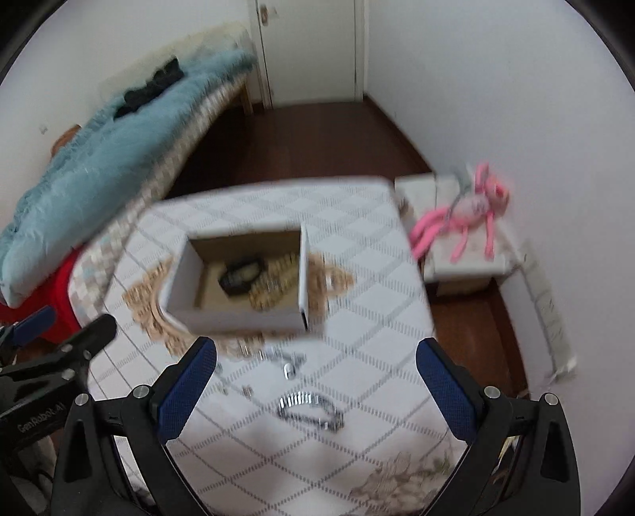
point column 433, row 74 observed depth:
774 mm
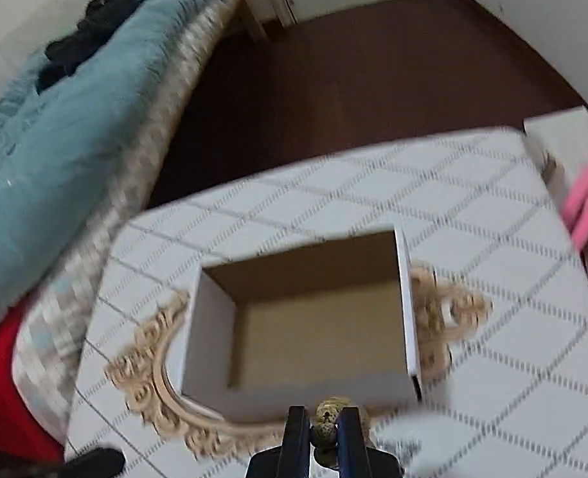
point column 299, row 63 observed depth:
1689 mm
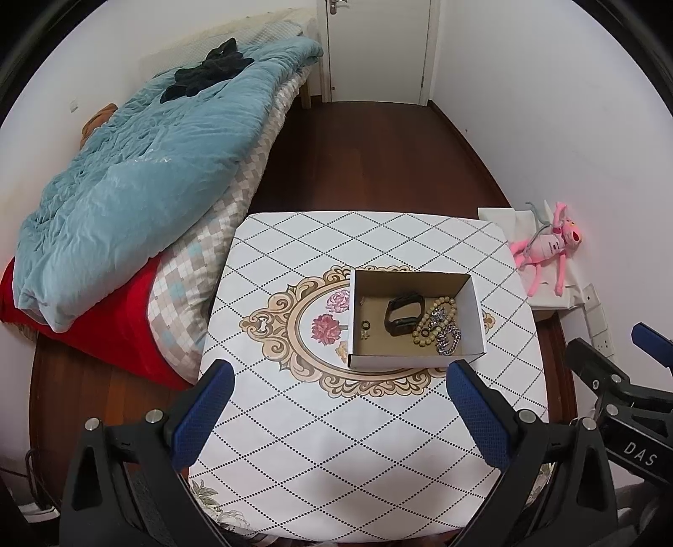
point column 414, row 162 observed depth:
1327 mm
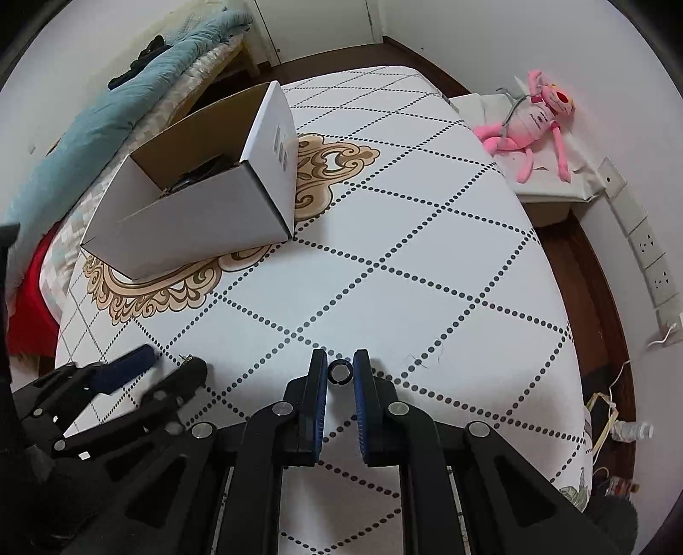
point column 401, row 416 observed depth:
70 mm
